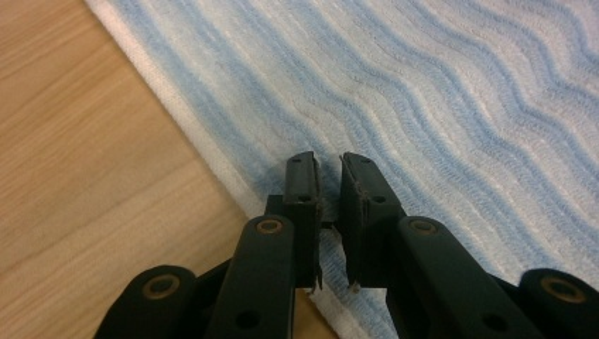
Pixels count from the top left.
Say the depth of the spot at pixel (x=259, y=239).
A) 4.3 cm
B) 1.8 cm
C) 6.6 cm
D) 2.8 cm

C

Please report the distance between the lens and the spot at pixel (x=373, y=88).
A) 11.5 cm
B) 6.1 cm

A

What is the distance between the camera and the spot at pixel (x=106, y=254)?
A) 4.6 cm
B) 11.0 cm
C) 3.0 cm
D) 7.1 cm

B

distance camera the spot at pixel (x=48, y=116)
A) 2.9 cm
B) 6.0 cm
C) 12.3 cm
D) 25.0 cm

C

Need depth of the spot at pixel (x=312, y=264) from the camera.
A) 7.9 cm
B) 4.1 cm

A

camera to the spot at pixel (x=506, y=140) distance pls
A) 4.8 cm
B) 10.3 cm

B

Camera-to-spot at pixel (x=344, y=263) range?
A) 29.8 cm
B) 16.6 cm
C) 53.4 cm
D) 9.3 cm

D

